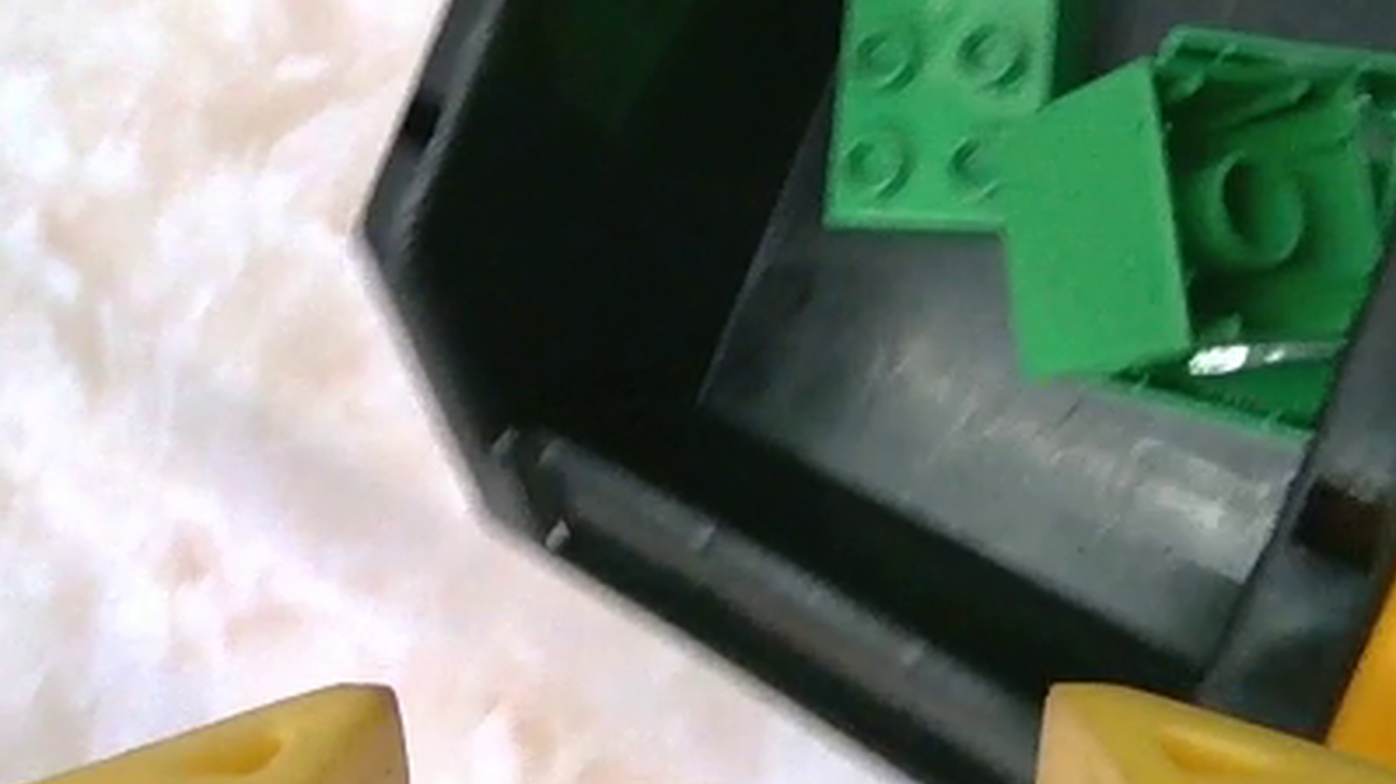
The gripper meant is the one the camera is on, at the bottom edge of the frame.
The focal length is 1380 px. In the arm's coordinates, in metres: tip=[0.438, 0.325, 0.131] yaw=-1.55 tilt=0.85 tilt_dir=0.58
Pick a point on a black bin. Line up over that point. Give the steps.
Black bin: at (764, 414)
Spot straight below the gripper: (1145, 660)
Offset right in the picture ≈ -0.058 m
Offset up in the picture ≈ 0.037 m
Picture right, in the arm's axes = (cos(yaw), sin(yaw)) = (cos(-1.55), sin(-1.55)) = (0.021, -1.000)
Picture up, in the arm's axes = (-sin(yaw), cos(yaw)) = (1.000, 0.021)
Move = offset right * picture right + offset up * picture up = -0.058 * (0.021, -1.000) + 0.037 * (1.000, 0.021) = (0.036, 0.059) m
New position = tip + move = (0.438, 0.325) + (0.036, 0.059) = (0.474, 0.384) m
Distance to move = sqrt(0.036^2 + 0.059^2) = 0.069 m
Lined up already (within 0.02 m)? 0.069 >= 0.02, so no
